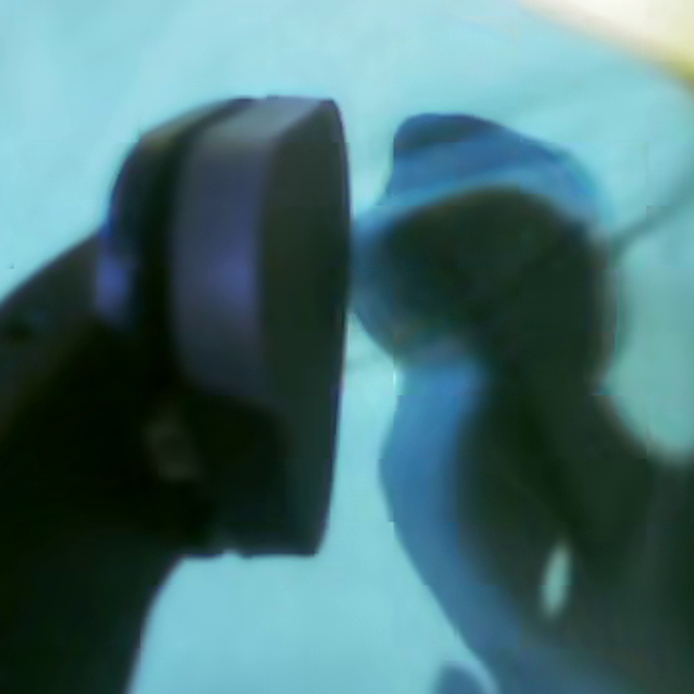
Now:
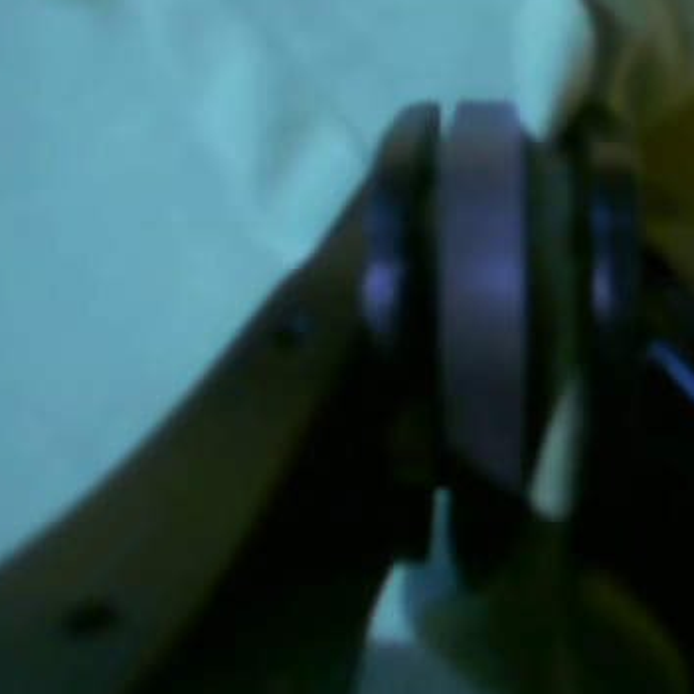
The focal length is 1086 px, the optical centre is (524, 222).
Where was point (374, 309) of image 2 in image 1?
on the gripper
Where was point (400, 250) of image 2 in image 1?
on the gripper
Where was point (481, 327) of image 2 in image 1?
moved
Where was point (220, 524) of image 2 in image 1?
on the gripper
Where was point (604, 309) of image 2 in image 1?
on the gripper
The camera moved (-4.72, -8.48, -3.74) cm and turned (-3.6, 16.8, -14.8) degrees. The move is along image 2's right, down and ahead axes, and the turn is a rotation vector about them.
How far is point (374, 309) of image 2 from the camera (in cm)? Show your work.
In image 1: it moves with the camera, so can't triangulate
Depth ~ 8.8 cm
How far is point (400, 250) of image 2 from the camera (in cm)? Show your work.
In image 1: it moves with the camera, so can't triangulate
Depth ~ 9.1 cm
